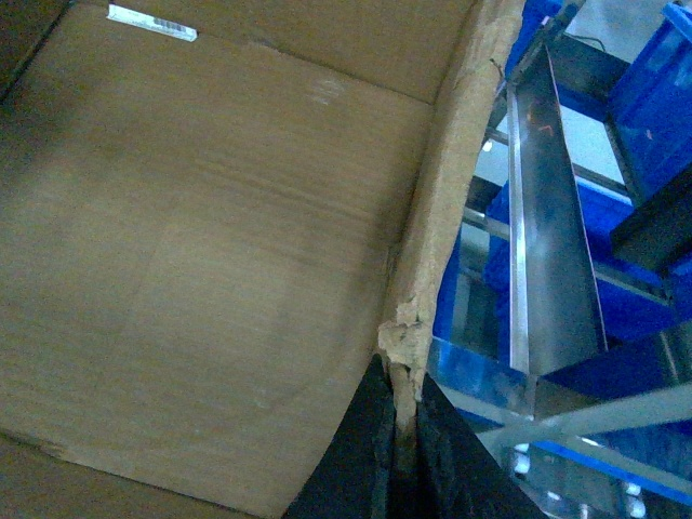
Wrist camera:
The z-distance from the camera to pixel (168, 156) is 28.7 cm.
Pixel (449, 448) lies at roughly 7.0 cm from the camera.
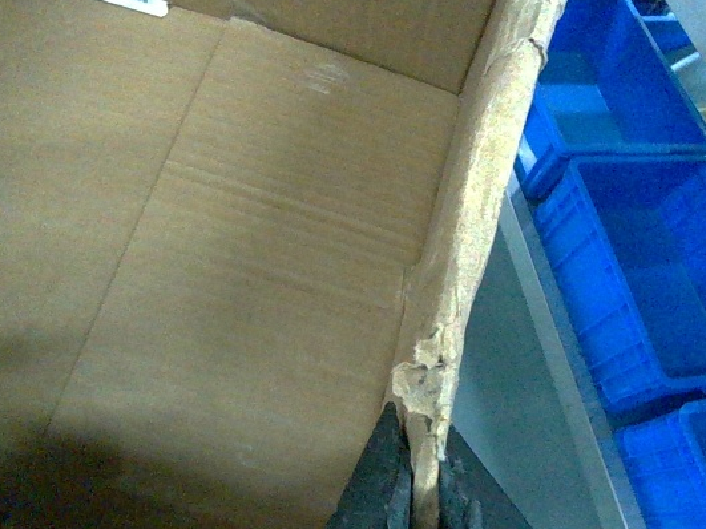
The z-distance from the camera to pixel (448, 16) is 29.4 cm.
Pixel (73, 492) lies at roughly 22.6 cm from the camera.
